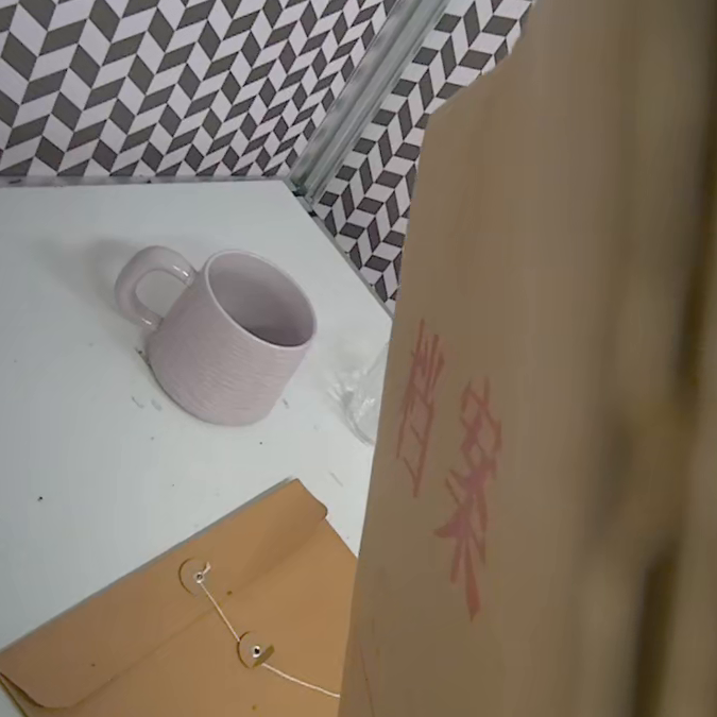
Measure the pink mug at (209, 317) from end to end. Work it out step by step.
Actual size: about 11.7 cm
Edge pixels: (165, 391), (250, 252)
Size in pixels = sqrt((250 - 165)^2 + (391 - 252)^2) = 163 px
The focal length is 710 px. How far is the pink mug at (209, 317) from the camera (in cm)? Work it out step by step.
Distance = focal length * actual size / size in pixels = 710 * 11.7 / 163 = 51.0 cm
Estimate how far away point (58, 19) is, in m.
0.489
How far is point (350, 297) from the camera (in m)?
0.754
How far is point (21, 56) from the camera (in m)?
0.492
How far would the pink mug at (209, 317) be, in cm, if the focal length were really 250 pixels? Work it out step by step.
Distance = focal length * actual size / size in pixels = 250 * 11.7 / 163 = 17.9 cm
